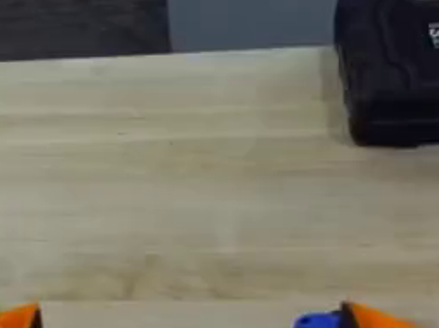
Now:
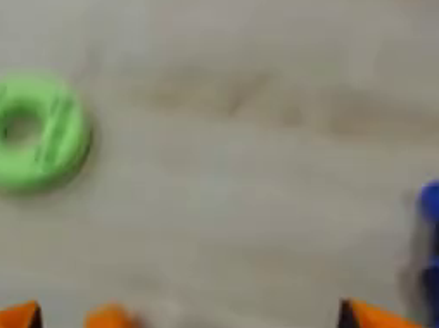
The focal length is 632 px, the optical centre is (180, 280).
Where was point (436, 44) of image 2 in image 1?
[281, 217]
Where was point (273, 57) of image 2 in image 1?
[154, 247]
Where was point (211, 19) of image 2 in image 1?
[99, 226]
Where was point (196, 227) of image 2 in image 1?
out of view
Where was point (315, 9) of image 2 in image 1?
[182, 207]
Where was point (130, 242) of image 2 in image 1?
out of view
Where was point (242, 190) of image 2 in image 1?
out of view
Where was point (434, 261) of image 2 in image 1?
out of view
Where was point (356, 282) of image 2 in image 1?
out of view
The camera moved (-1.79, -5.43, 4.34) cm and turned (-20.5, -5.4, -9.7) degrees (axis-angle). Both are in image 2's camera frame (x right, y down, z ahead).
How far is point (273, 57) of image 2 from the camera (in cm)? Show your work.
Match in image 1: (154, 247)
Lens distortion: small
With the camera's turn undone = (154, 247) rotated by (20.5, 5.4, 9.7) degrees = (241, 7)
Disparity in y = 7 - 57 = -50 px
Pixels from centre = 7 - 280 = -273 px
Depth = (focal length · move down - pixels from centre · move ahead) / disparity = (632 · (-5.43) - (-273) · 4.34) / (-50) = (-3431.76 - (-1184.82)) / (-50) = -2246.94 / (-50) = 44.9 cm
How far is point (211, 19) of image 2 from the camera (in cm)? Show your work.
Match in image 1: (99, 226)
Lens distortion: small
With the camera's turn undone = (99, 226) rotated by (20.5, 5.4, 9.7) degrees = (186, -27)
Disparity in y = -27 - 19 = -46 px
Pixels from centre = -27 - 280 = -307 px
Depth = (focal length · move down - pixels from centre · move ahead) / disparity = (632 · (-5.43) - (-307) · 4.34) / (-46) = (-3431.76 - (-1332.38)) / (-46) = -2099.38 / (-46) = 45.6 cm
